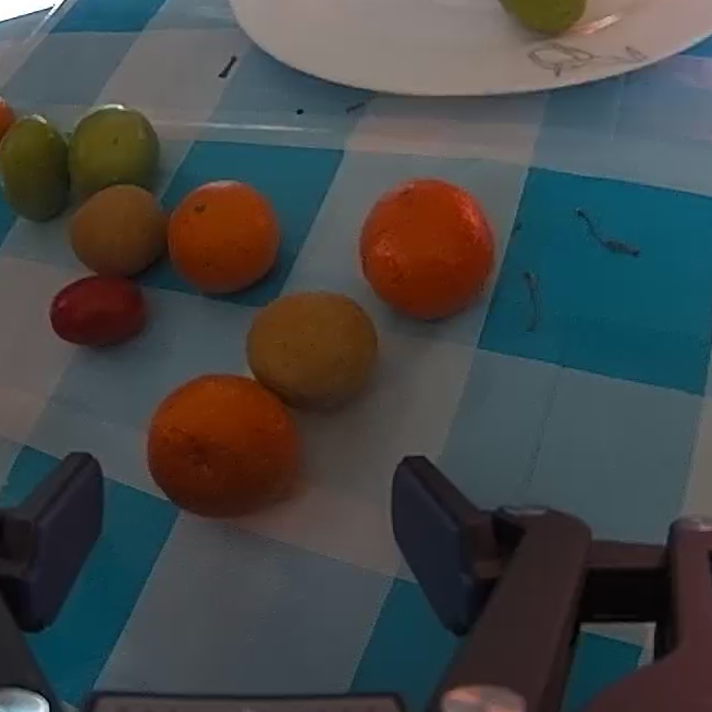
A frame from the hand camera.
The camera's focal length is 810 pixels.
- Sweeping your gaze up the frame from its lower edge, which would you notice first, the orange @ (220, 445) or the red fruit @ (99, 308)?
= the orange
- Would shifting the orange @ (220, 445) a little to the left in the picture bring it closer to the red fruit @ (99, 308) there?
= yes
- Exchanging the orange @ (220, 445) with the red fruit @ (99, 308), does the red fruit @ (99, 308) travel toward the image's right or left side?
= right
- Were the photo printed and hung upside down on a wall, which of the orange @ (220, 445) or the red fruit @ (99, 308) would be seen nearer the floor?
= the red fruit
